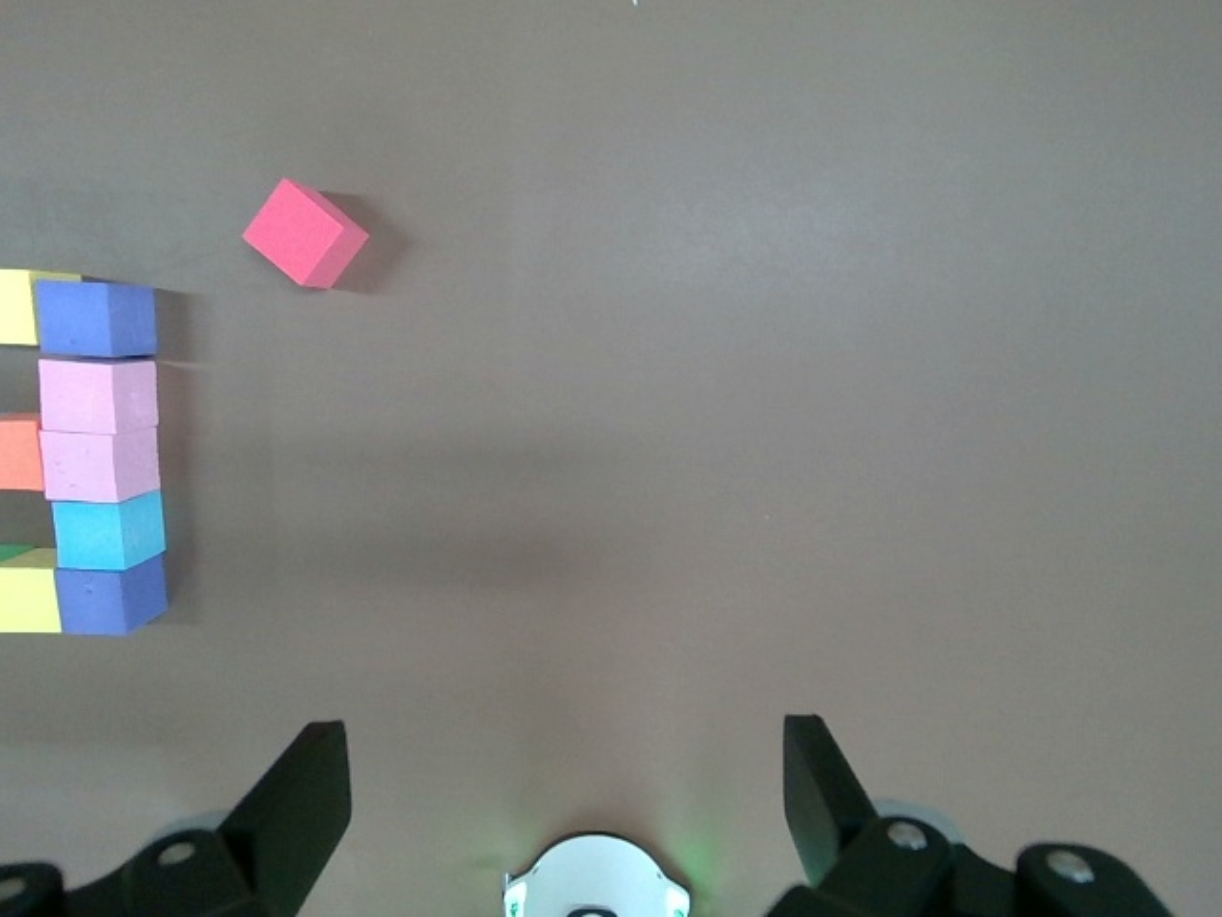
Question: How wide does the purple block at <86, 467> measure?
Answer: 5.8 centimeters.

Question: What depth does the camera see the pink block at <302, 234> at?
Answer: 58.3 centimeters.

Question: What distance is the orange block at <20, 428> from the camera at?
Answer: 61.8 centimeters.

